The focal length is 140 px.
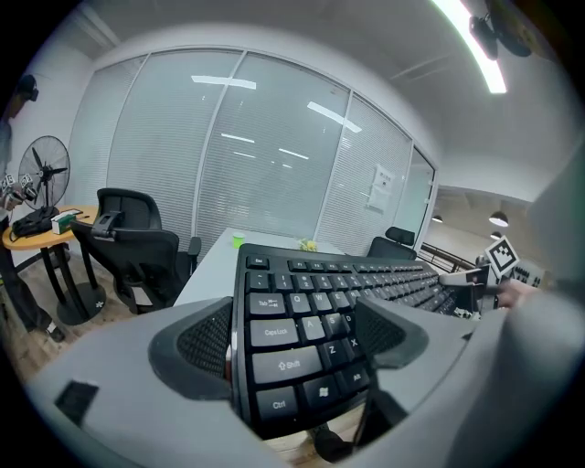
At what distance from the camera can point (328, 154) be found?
107.8 cm

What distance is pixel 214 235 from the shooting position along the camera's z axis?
105.7cm

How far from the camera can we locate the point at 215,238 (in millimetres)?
1065

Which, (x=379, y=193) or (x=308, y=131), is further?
(x=379, y=193)

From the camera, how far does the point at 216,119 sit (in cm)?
77.8

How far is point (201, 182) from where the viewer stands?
909 mm

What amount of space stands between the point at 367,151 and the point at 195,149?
1.53 m

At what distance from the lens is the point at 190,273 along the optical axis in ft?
2.86

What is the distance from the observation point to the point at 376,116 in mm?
1051

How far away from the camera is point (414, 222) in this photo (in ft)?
5.67

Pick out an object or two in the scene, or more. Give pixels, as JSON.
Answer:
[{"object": "keyboard", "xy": [314, 314]}]

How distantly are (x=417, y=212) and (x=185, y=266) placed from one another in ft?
9.47

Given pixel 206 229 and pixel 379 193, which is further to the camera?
pixel 379 193

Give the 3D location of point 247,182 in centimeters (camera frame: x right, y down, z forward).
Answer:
(-35.8, -40.1, 100.0)

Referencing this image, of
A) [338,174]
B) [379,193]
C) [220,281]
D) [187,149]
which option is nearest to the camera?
[220,281]

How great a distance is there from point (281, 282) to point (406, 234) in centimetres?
163.5

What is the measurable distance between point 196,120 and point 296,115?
78.3cm

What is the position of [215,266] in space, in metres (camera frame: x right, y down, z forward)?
(-0.327, 0.136, 0.523)
